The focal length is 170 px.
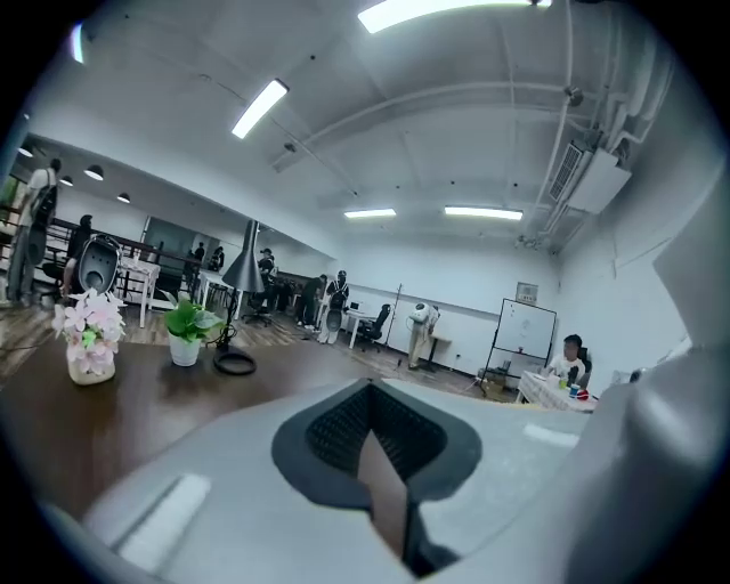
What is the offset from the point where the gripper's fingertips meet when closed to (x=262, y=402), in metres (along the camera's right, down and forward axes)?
(-0.275, 0.224, 0.253)

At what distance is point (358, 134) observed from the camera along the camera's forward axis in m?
2.05

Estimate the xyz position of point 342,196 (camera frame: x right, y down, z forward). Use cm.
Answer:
(-57.8, -235.3, 380.3)

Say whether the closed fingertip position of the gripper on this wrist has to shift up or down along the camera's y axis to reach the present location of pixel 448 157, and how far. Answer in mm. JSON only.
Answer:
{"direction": "up", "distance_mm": 2086}

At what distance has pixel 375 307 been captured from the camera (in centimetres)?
440.1

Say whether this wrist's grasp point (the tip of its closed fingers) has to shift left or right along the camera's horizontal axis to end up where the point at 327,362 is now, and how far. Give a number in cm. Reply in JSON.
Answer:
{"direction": "left", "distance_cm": 19.0}

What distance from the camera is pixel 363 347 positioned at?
373.3 cm

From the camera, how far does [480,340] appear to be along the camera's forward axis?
3.10 m

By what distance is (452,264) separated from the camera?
3.63m

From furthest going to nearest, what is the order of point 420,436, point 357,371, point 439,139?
point 439,139, point 357,371, point 420,436

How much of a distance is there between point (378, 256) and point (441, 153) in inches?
115.04

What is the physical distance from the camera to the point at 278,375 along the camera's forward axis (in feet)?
1.70

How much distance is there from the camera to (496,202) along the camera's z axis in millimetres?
2439

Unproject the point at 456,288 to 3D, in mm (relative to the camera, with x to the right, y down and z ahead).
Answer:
(1958, -140, 3508)

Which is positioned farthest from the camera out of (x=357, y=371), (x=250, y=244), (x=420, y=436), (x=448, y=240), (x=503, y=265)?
(x=448, y=240)

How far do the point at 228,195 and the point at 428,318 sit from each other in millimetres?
4505

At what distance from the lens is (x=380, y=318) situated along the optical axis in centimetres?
370.9

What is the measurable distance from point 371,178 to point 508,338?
154.15 inches

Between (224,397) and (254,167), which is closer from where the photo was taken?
(224,397)

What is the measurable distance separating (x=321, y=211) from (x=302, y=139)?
2.12 meters

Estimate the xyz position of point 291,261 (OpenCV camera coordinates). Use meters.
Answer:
(-2.321, -1.009, 5.020)

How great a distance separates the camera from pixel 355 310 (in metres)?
4.17

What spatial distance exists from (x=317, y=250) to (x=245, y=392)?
461.8cm

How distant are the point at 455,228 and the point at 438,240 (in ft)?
1.58

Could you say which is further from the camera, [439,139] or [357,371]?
[439,139]

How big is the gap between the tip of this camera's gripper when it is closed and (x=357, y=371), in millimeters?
709

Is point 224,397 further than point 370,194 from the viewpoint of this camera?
No
